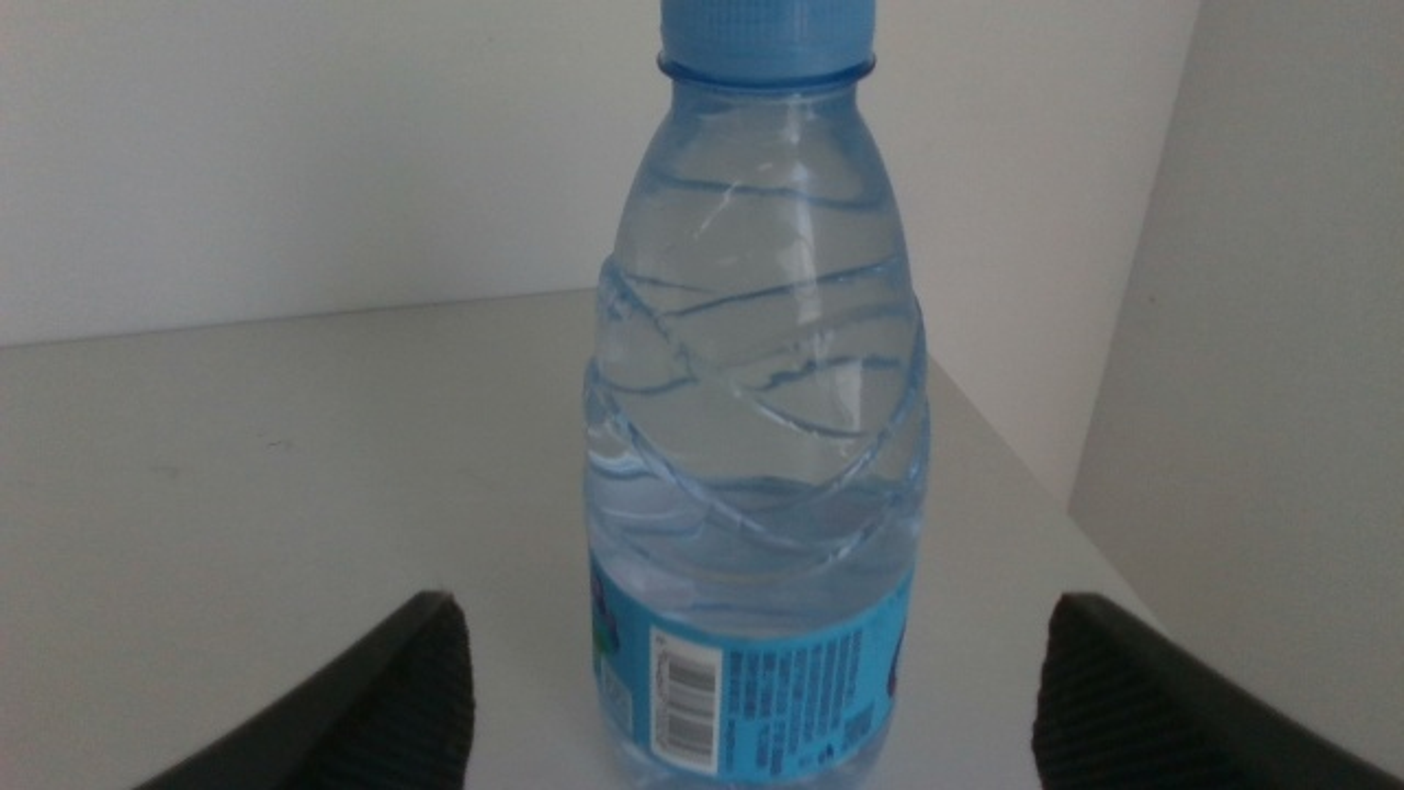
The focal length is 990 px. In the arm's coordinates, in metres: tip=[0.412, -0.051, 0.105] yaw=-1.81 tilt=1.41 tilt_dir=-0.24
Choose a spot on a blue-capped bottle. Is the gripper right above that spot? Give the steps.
Blue-capped bottle: pixel (742, 712)
Going straight down, the gripper lands: below the picture
Error right in the picture ≈ 0.001 m
Error up in the picture ≈ 0.041 m
Picture right, in the arm's axes = (cos(yaw), sin(yaw)) = (cos(-1.81), sin(-1.81)) = (-0.237, -0.972)
Picture up, in the arm's axes = (-sin(yaw), cos(yaw)) = (0.972, -0.237)
Move = error right × picture right + error up × picture up = 0.001 × (-0.237, -0.972) + 0.041 × (0.972, -0.237) = (0.040, -0.011) m
Target = tip + move = (0.412, -0.051) + (0.040, -0.011) = (0.452, -0.062) m
Distance to move = √(0.040² + (-0.011)²) = 0.041 m
Lined up (within 0.02 m)? 0.041 ≥ 0.02, so no
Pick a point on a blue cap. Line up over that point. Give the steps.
Blue cap: pixel (742, 42)
Going straight down, the gripper lands: below the picture
Error right in the picture ≈ -0.002 m
Error up in the picture ≈ 0.088 m
Picture right, in the arm's axes = (cos(yaw), sin(yaw)) = (cos(-1.81), sin(-1.81)) = (-0.237, -0.972)
Picture up, in the arm's axes = (-sin(yaw), cos(yaw)) = (0.972, -0.237)
Move = error right × picture right + error up × picture up = -0.002 × (-0.237, -0.972) + 0.088 × (0.972, -0.237) = (0.086, -0.019) m
Target = tip + move = (0.412, -0.051) + (0.086, -0.019) = (0.498, -0.070) m
Distance to move = √(0.086² + (-0.019)²) = 0.088 m
Lined up before moving (within 0.02 m)? 0.088 ≥ 0.02, so no
